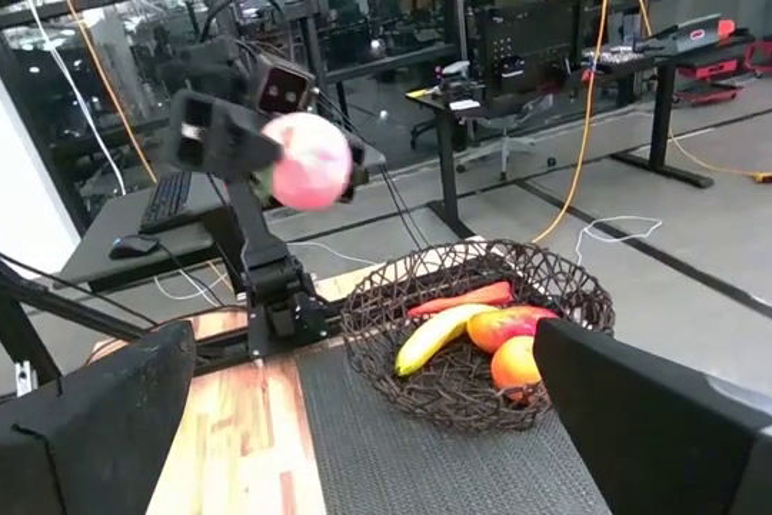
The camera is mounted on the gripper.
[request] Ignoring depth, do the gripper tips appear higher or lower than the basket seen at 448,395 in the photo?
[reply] higher
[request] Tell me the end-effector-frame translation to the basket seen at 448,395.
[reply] right 4.3 in, down 9.2 in, forward 11.3 in
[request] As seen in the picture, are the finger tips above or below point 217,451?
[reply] above
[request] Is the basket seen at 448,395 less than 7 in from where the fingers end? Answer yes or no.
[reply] no
